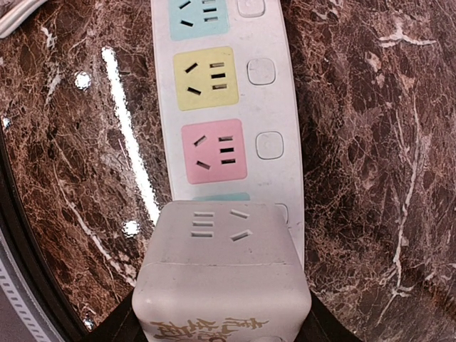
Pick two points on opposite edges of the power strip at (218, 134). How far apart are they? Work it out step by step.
Actual span ≈ 7.5 cm
Endpoints: (165, 139), (297, 127)
Span in the image = √((297 - 165)² + (139 - 127)²) = 133 px
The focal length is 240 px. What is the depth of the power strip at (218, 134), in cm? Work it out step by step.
Depth = focal length · actual span / span in the image = 240 · 7.5 / 133 = 13.5 cm
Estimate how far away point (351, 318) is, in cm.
18.7
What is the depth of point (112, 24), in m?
0.151
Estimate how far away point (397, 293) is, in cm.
18.1
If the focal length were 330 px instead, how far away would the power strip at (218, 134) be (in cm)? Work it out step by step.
Depth = focal length · actual span / span in the image = 330 · 7.5 / 133 = 18.6 cm
